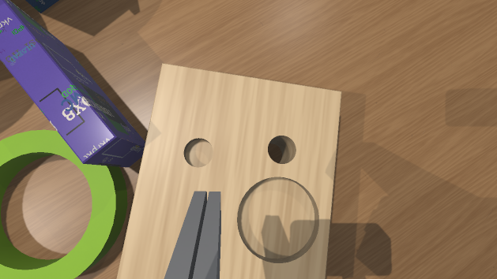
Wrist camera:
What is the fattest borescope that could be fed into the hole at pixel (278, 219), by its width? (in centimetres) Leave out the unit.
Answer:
5.1
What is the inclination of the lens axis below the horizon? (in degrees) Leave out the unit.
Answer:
82
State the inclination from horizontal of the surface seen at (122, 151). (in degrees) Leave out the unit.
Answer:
90
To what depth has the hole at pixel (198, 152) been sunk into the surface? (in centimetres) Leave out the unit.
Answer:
0.9
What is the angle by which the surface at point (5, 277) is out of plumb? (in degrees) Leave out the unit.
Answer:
90
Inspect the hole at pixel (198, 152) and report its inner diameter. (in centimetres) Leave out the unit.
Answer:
1.8
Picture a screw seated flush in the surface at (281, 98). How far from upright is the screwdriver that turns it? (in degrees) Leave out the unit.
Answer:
0
